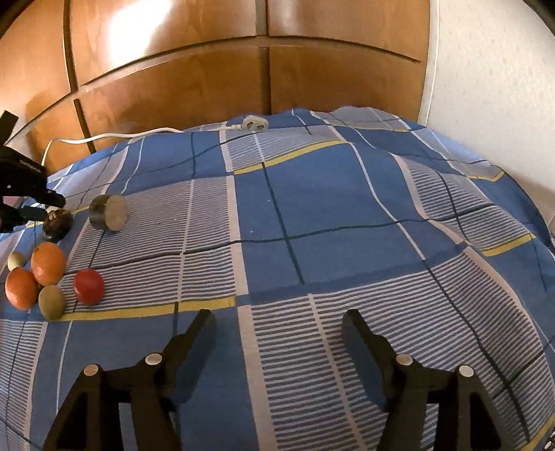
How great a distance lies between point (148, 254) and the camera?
15.7cm

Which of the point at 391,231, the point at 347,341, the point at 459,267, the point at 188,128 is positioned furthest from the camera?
the point at 188,128

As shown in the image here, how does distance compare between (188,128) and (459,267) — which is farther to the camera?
(188,128)

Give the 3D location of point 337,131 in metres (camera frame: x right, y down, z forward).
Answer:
(0.095, -0.152, 0.340)

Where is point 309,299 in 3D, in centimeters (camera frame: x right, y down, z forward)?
(1.8, 4.2, 12.7)

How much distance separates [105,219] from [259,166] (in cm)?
16.4

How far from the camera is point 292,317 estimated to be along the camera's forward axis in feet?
0.389

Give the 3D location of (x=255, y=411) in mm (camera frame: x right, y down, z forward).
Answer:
(-10, 82, 78)

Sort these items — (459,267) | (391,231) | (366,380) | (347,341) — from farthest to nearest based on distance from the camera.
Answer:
(391,231) → (459,267) → (347,341) → (366,380)

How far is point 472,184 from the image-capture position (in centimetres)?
24.4

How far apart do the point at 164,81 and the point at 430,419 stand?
540 millimetres

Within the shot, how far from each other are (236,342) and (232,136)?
22.9 centimetres

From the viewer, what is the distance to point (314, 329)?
0.112 metres

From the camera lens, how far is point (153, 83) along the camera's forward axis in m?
0.333

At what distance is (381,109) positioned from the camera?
45.7cm

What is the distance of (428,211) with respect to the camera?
0.191m

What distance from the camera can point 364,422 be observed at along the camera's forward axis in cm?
7.1

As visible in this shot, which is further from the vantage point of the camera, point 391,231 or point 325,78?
point 325,78

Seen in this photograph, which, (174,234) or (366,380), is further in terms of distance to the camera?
(174,234)

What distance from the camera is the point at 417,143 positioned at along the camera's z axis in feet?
1.087

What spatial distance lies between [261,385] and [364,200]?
173 millimetres

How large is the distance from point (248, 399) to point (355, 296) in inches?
3.27

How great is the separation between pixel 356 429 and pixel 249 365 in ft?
0.201
